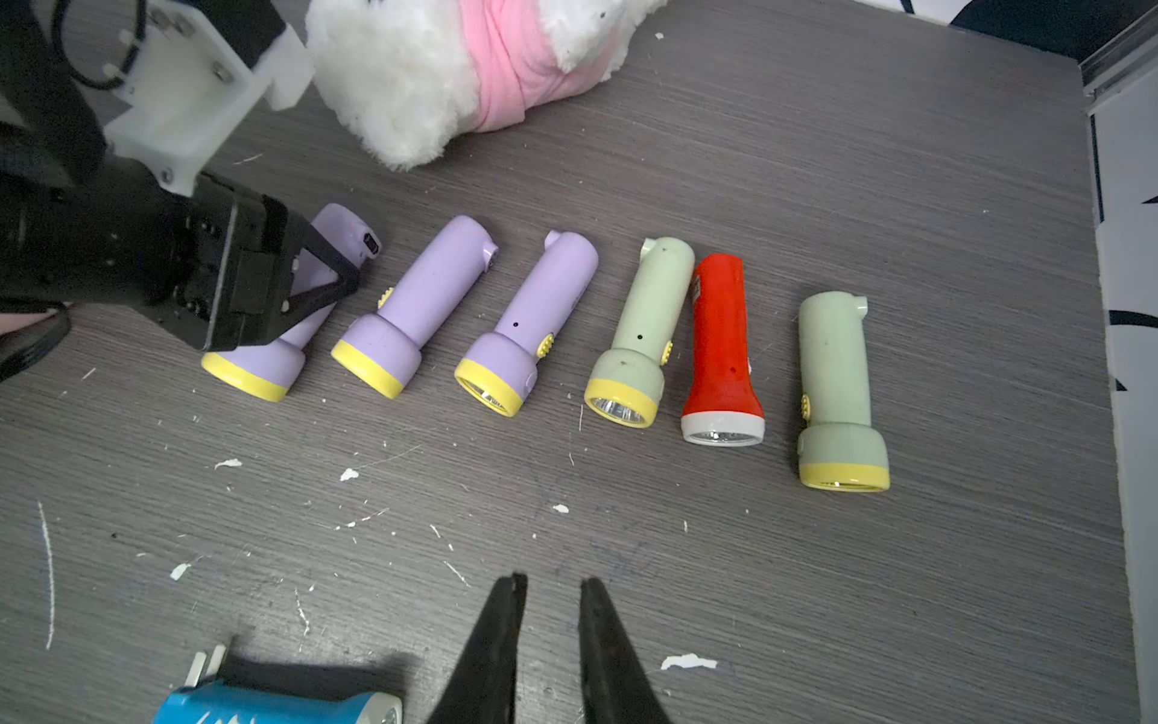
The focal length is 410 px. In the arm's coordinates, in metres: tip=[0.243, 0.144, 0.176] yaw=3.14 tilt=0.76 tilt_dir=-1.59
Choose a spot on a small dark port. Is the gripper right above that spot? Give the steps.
Small dark port: pixel (372, 242)
Where the gripper would land: (555, 534)
Offset right in the picture: about -0.128 m
Offset up in the picture: about 0.178 m
Picture right, in the arm's axes = (cos(yaw), sin(yaw)) = (cos(3.14), sin(3.14)) = (-1.000, 0.002)
Picture up, in the arm's axes = (-sin(yaw), cos(yaw)) = (-0.002, -1.000)
Move = offset right * picture right + offset up * picture up = -0.128 * (-1.000, 0.002) + 0.178 * (-0.002, -1.000) = (0.128, -0.178) m
New position = tip + move = (0.243, 0.144) + (0.128, -0.178) = (0.371, -0.034) m
Length of the move = sqrt(0.128^2 + (-0.178)^2) = 0.219 m
Lined up (within 0.02 m)? 0.219 >= 0.02, so no
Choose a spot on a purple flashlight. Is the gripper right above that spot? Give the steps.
Purple flashlight: pixel (251, 369)
Where the gripper would land: (555, 534)
Offset right in the picture: about -0.178 m
Offset up in the picture: about 0.087 m
Picture right, in the arm's axes = (cos(yaw), sin(yaw)) = (cos(3.14), sin(3.14)) = (-1.000, 0.002)
Picture up, in the arm's axes = (-sin(yaw), cos(yaw)) = (-0.002, -1.000)
Move = offset right * picture right + offset up * picture up = -0.178 * (-1.000, 0.002) + 0.087 * (-0.002, -1.000) = (0.178, -0.087) m
New position = tip + move = (0.243, 0.144) + (0.178, -0.087) = (0.421, 0.057) m
Length of the move = sqrt(0.178^2 + (-0.087)^2) = 0.198 m
Lined up (within 0.02 m)? 0.198 >= 0.02, so no
